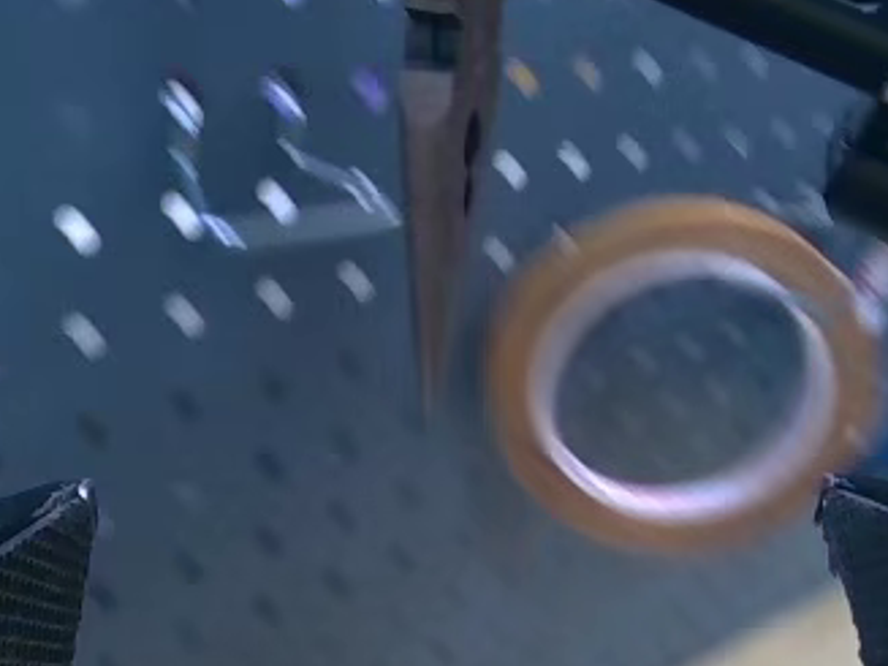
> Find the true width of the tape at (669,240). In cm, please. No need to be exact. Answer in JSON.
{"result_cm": 10}
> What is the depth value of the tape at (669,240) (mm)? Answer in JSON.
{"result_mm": 264}
